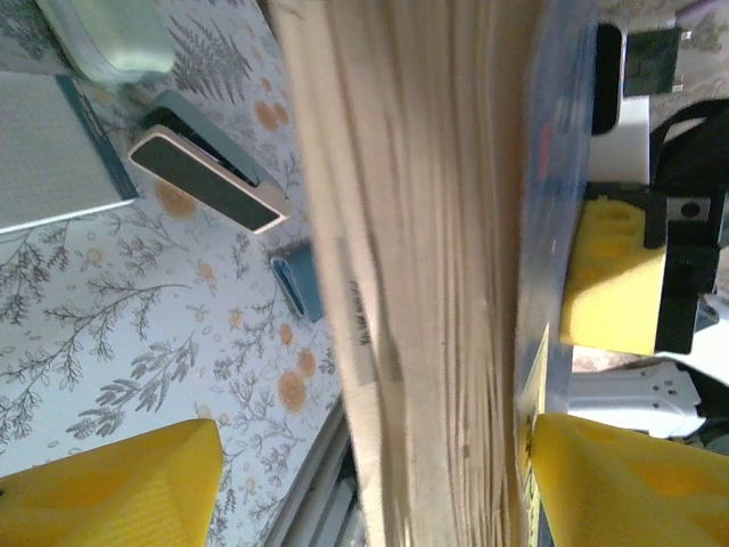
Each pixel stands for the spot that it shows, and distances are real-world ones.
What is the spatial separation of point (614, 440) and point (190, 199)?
37.6cm

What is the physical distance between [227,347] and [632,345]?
307 millimetres

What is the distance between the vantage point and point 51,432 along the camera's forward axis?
0.773 ft

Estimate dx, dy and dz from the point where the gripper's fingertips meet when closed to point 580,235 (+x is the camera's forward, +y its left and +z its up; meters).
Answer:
(0.050, -0.067, 0.047)

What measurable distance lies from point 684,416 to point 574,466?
43.9 centimetres

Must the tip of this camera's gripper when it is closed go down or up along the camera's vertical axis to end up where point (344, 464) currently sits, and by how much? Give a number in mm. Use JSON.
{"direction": "down", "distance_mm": 159}

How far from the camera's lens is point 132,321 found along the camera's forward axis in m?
0.298

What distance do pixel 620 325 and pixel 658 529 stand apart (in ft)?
0.287

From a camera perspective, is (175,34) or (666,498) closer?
(666,498)

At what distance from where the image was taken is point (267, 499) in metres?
0.350

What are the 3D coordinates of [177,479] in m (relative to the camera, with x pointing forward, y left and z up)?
(0.075, 0.033, -0.035)

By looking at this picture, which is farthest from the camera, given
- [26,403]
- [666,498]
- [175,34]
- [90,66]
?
[175,34]

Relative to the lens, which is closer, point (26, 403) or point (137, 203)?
point (26, 403)

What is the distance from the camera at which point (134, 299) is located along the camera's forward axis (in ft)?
1.003

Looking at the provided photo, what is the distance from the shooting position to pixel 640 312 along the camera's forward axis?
0.131 meters

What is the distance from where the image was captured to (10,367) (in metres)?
0.229

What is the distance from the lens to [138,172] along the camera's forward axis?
0.343 m

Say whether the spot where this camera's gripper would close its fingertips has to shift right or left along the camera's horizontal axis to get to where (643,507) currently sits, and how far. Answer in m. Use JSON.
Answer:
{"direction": "right", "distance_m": 0.035}

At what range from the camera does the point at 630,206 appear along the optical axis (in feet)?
0.497

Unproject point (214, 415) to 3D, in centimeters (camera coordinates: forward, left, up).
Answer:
(33.2, 11.6, -10.6)

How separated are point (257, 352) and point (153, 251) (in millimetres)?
125

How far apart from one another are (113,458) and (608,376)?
1.565 feet

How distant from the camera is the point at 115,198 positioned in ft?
0.993

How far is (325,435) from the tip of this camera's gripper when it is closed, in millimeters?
374

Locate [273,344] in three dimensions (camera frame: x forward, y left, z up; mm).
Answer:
(417, 89, -66)

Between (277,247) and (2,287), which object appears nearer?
(2,287)

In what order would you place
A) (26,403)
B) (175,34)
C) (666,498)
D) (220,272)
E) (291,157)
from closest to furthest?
1. (666,498)
2. (26,403)
3. (220,272)
4. (175,34)
5. (291,157)
